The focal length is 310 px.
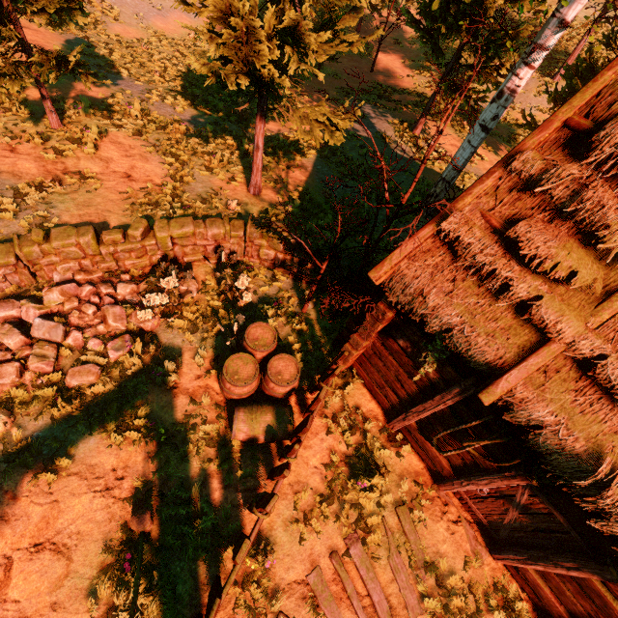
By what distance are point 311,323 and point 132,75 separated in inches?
529

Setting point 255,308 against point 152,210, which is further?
point 152,210

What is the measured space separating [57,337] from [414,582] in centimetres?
783

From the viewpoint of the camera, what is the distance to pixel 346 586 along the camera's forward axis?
5086mm

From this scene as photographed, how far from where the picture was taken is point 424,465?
654 cm

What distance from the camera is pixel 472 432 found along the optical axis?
513 centimetres

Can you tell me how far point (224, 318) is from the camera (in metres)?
7.17

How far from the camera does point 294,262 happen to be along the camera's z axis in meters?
7.77

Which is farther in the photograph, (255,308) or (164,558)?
(255,308)

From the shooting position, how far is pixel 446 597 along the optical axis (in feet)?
17.4

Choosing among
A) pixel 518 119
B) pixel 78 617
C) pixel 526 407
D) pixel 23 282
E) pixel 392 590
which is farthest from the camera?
pixel 518 119

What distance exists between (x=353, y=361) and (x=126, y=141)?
9916 millimetres

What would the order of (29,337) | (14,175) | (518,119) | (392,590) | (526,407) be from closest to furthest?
(526,407)
(392,590)
(29,337)
(14,175)
(518,119)

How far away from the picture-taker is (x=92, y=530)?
470 centimetres

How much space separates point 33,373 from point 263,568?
521 cm

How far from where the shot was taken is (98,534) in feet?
15.4

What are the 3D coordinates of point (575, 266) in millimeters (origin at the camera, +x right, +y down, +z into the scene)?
(3017, -487, 3504)

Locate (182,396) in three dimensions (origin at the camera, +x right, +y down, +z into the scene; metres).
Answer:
(-2.46, 1.71, 6.03)

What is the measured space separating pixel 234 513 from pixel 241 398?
6.14 ft

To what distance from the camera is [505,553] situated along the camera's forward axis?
5.52m

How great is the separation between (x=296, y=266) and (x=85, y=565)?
6.52 metres

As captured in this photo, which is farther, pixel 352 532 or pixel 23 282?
pixel 23 282

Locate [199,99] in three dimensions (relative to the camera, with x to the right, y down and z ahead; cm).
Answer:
(-450, -859, 1270)
